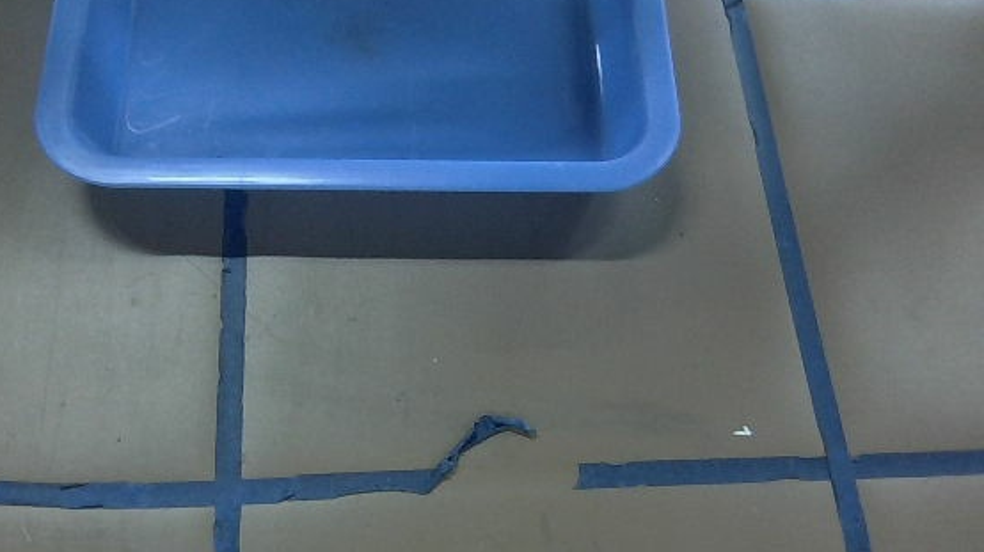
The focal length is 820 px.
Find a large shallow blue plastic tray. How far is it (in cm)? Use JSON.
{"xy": [199, 73], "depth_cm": 37.9}
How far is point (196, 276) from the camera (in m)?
0.345
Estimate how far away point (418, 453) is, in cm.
32.3
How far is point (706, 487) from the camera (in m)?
0.322
